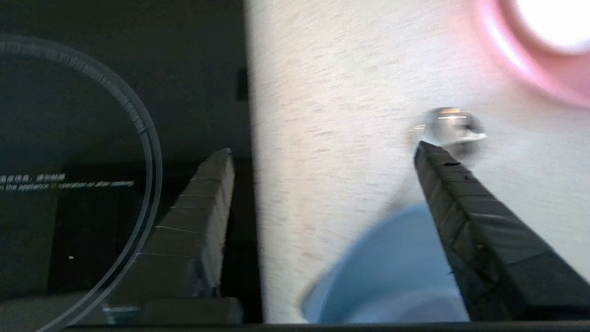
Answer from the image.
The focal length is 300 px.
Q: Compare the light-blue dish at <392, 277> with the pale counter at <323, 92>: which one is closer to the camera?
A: The light-blue dish is closest.
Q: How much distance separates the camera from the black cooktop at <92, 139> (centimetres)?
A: 19.5 cm or so.
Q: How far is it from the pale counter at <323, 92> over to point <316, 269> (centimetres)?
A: Close to 13.3 cm.
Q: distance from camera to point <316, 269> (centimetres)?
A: The depth is 20.0 cm.
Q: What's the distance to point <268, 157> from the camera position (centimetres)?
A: That's 21.5 cm.
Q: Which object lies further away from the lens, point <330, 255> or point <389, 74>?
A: Point <389, 74>, it's more distant.
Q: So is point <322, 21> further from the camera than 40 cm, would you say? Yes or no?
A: no
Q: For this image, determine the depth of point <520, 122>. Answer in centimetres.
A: Estimated at 26.1 cm.
